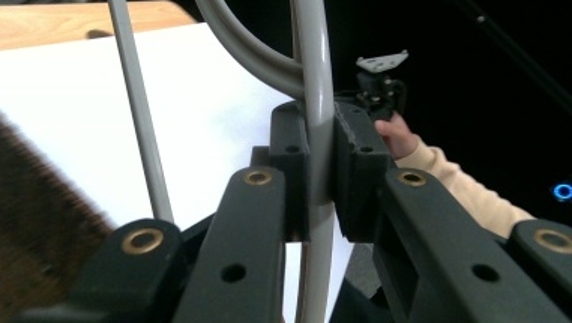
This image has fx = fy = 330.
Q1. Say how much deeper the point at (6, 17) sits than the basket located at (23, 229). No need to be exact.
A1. approx. 253 mm

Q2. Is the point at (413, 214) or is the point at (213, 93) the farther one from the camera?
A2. the point at (213, 93)

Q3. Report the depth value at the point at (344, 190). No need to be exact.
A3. approx. 89 mm

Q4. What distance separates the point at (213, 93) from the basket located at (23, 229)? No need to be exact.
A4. approx. 350 mm

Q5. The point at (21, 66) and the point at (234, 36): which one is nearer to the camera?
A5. the point at (234, 36)

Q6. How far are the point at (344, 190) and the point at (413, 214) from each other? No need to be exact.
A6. approx. 26 mm

